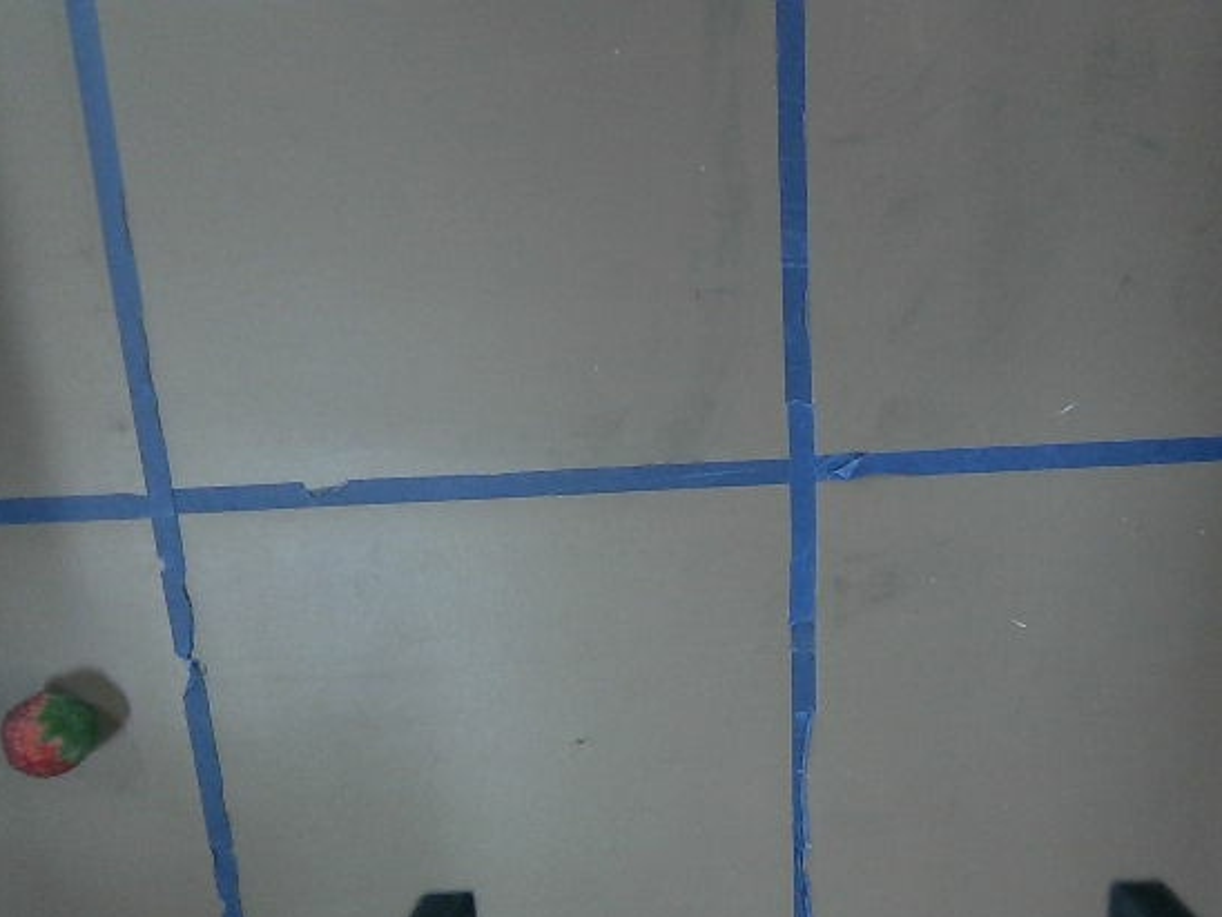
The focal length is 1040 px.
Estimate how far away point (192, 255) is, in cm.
36.7
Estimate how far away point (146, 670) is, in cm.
40.6
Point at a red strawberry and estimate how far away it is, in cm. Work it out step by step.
Location: (52, 730)
Edges: (21, 704), (79, 763)
Apparent size = √((79 - 21)² + (763 - 704)²) = 83 px
True size ≈ 3.0 cm
Depth = focal length × true size / apparent size = 1040 × 3.0 / 83 = 37.6 cm
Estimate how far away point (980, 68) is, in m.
0.361
